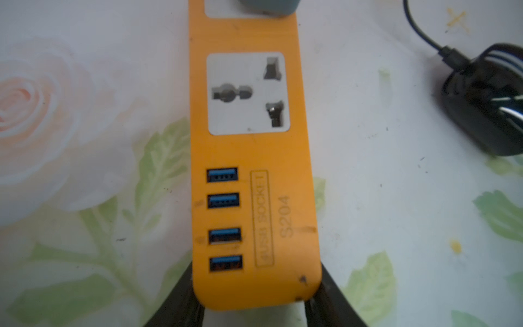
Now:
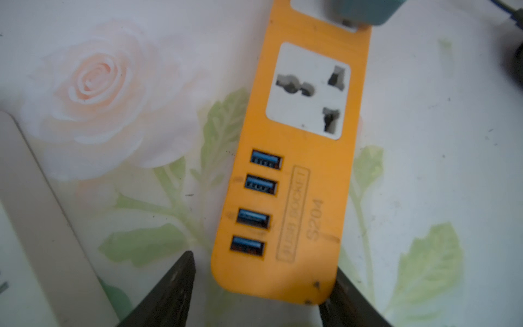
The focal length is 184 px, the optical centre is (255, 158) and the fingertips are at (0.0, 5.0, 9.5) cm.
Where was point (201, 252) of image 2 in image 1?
[134, 304]
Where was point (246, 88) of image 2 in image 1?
[186, 116]
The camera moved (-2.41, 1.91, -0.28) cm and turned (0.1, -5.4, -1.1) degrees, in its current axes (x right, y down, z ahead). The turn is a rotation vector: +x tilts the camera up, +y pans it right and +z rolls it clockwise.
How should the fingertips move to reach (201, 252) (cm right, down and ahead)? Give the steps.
Match in image 1: (134, 304)
Lens distortion: small
Corrected for the turn = (134, 304) rotated by (-0.1, 5.4, 1.1) degrees = (155, 294)
Shift in x = 155 - 201 = -46 px
Pixels from centre = 155 - 255 = -100 px
Depth = (focal length · move right - pixels from centre · move ahead) / shift = (184 · (-2.41) - (-100) · (-0.28)) / (-46) = (-443.44 - 28) / (-46) = -471.44 / (-46) = 10.2 cm
Right of the camera ≈ -3.0 cm
Down from the camera ≈ 4.9 cm
Offset = (right, down, depth) - fingertips = (-3.0, 4.9, 10.2) - (0.0, 5.0, 9.5) = (-3.0, -0.1, 0.7) cm
If I closed now, would that point be between the fingertips? maybe
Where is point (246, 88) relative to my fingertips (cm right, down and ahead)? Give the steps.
Match in image 1: (186, 116)
Lens distortion: small
Corrected for the turn = (186, 116) rotated by (-0.1, 5.4, 1.1) degrees = (206, 116)
Shift in x = 206 - 246 = -40 px
Pixels from centre = 206 - 255 = -49 px
Depth = (focal length · move right - pixels from centre · move ahead) / shift = (184 · (-2.41) - (-49) · (-0.28)) / (-40) = (-443.44 - 13.72) / (-40) = -457.16 / (-40) = 11.4 cm
Right of the camera ≈ -0.6 cm
Down from the camera ≈ -4.0 cm
Offset = (right, down, depth) - fingertips = (-0.6, -4.0, 11.4) - (0.0, 5.0, 9.5) = (-0.6, -9.0, 1.9) cm
If I closed now, would that point be between the fingertips? no
